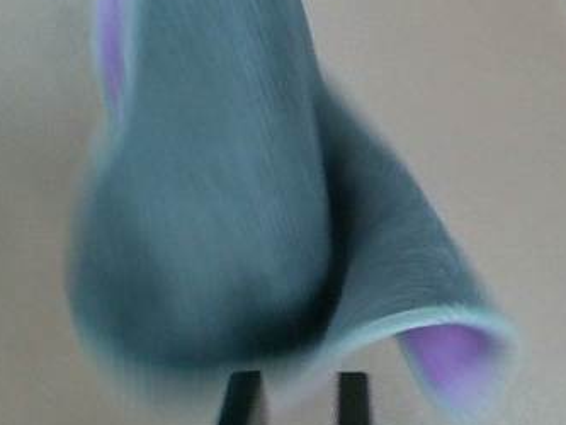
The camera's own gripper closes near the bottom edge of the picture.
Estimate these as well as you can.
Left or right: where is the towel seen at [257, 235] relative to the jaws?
left

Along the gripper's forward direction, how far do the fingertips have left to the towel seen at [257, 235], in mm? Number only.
23

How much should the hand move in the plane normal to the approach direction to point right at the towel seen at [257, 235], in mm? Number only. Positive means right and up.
[-13, 38]

